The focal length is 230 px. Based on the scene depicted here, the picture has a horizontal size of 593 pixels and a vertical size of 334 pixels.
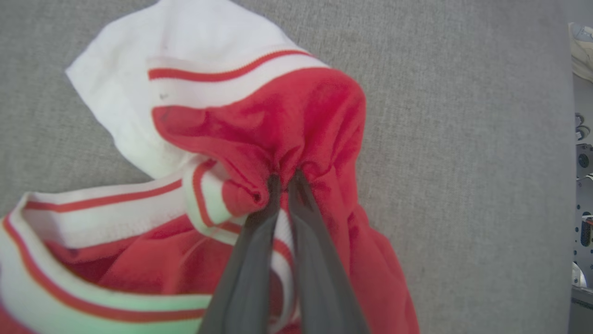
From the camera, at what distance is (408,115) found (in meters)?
0.107

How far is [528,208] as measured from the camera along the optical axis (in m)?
0.114

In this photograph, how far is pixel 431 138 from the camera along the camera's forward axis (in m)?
0.108

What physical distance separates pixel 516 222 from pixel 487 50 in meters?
0.092

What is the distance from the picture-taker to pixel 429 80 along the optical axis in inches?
4.28

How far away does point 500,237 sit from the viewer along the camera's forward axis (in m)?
0.110

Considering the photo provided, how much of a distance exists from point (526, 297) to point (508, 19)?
0.151 metres

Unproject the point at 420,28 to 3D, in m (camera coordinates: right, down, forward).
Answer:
(0.063, -0.066, 0.110)

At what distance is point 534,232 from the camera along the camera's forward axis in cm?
11.4

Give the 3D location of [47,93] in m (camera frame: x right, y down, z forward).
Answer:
(-0.099, -0.027, 0.085)

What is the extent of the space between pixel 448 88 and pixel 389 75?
32mm

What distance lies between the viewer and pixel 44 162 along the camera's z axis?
0.086 m

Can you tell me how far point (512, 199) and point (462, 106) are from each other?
0.183 ft

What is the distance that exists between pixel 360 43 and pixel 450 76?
4.9 cm

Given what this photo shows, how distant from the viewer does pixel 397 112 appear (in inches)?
4.22

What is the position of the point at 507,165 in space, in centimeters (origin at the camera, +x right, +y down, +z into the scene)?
(11.2, 0.3, 11.3)

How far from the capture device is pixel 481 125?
0.112m

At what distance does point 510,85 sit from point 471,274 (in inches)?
4.01
